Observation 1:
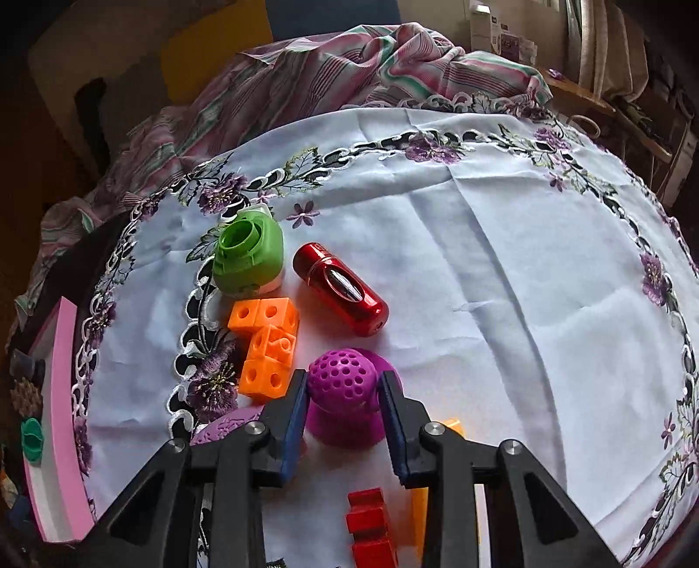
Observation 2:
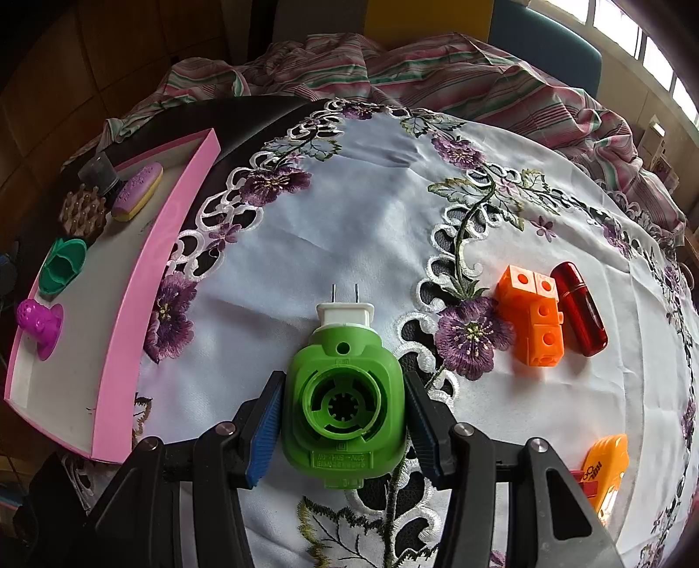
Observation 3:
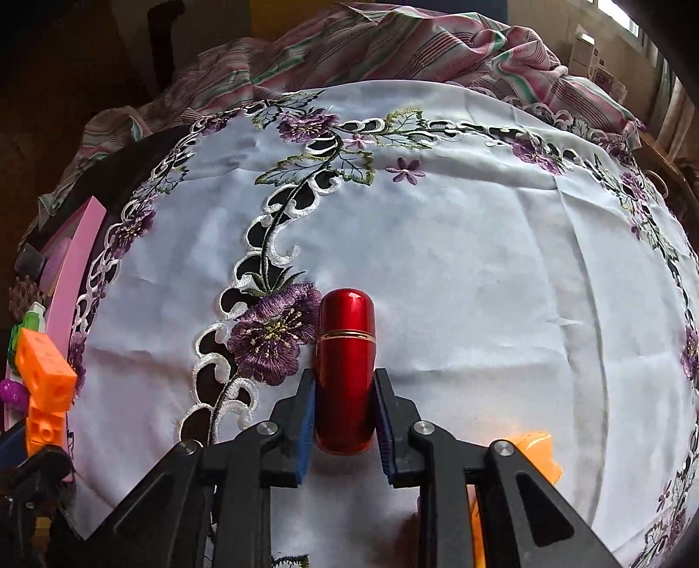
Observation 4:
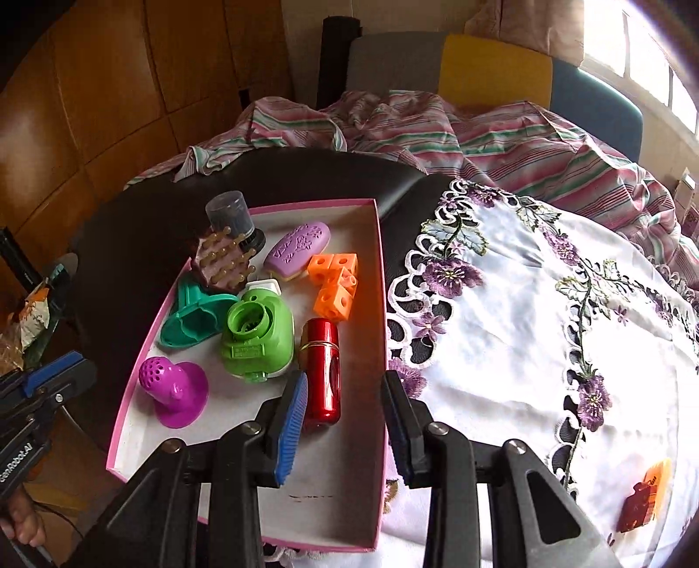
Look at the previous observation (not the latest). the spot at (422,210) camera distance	0.161 metres
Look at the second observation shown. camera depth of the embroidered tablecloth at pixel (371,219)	0.181 metres
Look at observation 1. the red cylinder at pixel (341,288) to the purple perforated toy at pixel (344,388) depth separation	0.042 metres
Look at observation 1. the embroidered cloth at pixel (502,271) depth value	0.156 metres
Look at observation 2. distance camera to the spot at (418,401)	0.091 metres
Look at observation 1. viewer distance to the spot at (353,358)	0.116 metres
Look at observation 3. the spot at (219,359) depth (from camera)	0.129 metres
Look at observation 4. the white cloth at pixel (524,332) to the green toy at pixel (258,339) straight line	0.212 metres
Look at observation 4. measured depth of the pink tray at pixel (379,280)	0.198 metres
